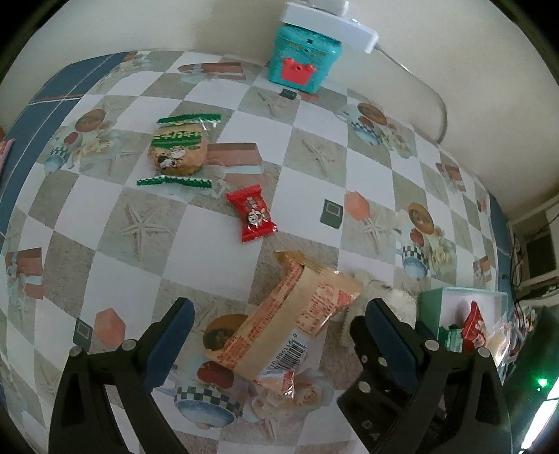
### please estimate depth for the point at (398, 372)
Approx. 6.7 centimetres.

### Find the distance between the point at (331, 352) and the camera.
Approx. 15.4 centimetres.

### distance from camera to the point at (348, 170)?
Approx. 21.1 centimetres.

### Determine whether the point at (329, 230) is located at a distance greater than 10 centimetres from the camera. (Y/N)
Y.

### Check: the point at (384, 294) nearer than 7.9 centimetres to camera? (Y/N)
N.

